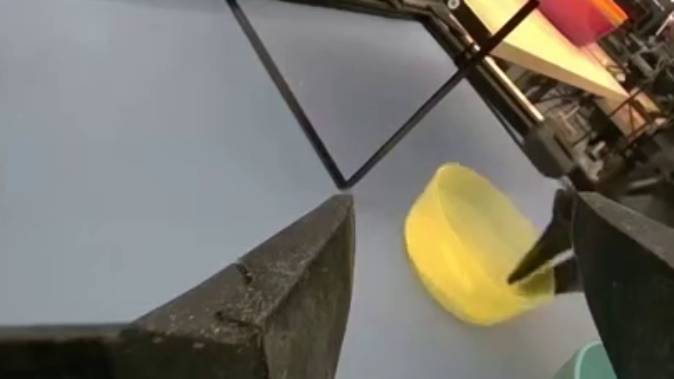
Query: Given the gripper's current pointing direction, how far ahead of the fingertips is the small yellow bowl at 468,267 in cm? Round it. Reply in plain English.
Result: 22 centimeters or so.
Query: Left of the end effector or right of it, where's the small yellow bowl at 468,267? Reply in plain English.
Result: right
